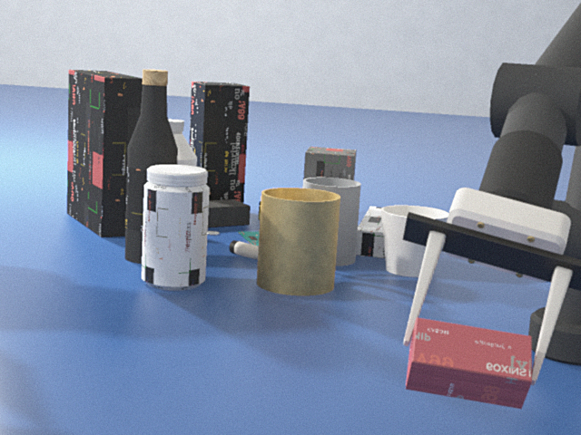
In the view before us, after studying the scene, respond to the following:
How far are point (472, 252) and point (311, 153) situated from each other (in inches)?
24.01

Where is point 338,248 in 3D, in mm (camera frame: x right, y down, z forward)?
(60, 39, 1172)

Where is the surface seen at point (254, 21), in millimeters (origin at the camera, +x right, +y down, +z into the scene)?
(-145, -793, 3772)

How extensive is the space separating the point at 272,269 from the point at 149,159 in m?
0.20

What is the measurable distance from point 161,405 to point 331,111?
293.1cm

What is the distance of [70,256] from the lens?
114.1cm

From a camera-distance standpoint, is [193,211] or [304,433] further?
[193,211]

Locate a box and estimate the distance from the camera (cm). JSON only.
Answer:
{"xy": [469, 362], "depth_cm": 55.3}

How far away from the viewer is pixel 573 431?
0.71 metres

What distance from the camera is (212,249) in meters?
1.22

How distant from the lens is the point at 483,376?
550 mm

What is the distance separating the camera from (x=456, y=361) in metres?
0.55

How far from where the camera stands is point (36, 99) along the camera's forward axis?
10.828 feet

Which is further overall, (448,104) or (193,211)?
(448,104)

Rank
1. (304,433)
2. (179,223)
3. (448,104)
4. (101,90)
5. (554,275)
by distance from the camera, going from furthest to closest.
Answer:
(448,104) > (101,90) > (179,223) > (304,433) > (554,275)

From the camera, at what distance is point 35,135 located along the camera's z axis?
2289 mm

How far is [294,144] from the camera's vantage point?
2.43m

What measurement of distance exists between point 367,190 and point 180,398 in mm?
1083
